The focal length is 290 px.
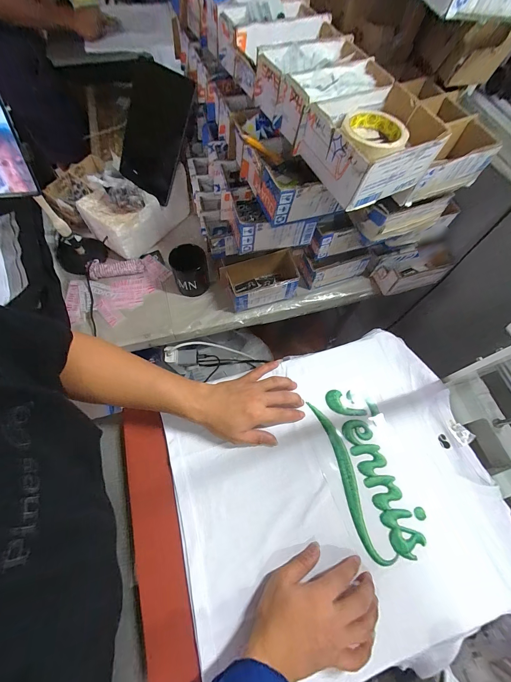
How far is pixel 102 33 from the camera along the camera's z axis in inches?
43.08

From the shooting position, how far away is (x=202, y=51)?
575 mm

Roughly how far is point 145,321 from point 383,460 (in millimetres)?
563

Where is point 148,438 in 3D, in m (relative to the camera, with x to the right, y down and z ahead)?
(-0.164, 0.151, 0.443)

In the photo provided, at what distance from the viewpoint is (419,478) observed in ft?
1.437

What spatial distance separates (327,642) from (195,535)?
19.0 cm

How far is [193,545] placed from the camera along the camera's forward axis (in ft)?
1.267

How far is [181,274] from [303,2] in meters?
0.522

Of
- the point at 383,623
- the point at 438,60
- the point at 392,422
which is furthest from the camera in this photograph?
the point at 438,60

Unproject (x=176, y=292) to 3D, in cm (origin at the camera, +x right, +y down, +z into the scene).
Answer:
(-20.1, -12.4, 73.2)

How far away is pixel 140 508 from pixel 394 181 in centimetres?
60.3

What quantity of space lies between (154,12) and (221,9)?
1.036 metres

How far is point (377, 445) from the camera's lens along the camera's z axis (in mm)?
449

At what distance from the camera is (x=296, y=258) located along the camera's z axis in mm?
716

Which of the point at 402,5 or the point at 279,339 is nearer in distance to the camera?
the point at 402,5

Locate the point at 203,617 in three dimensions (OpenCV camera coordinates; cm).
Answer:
(-6.4, 33.9, 35.3)

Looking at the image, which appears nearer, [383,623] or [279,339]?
[383,623]

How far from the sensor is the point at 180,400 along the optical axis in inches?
15.68

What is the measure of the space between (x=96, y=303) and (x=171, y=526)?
53.3 centimetres

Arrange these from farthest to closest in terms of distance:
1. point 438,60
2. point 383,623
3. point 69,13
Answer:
1. point 69,13
2. point 438,60
3. point 383,623

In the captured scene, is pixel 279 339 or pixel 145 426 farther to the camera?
pixel 279 339

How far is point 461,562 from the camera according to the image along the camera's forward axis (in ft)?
1.296

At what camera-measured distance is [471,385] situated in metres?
0.619
